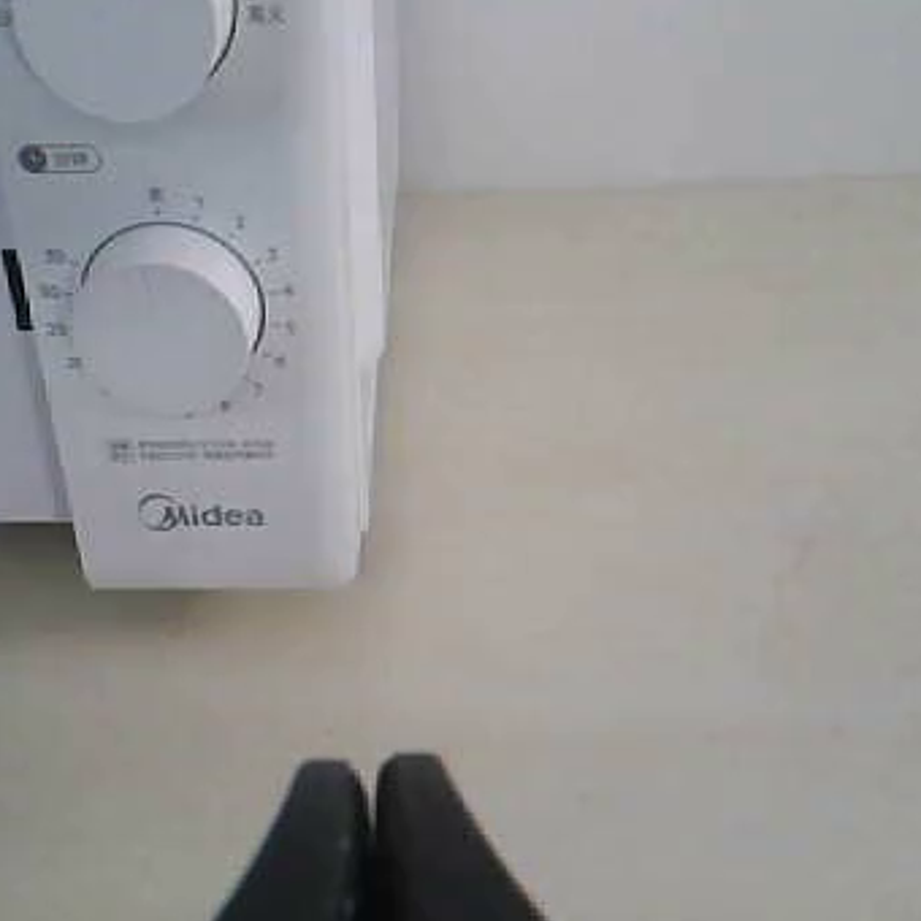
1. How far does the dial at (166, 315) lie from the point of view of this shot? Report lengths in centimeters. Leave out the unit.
33
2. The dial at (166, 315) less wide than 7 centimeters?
yes
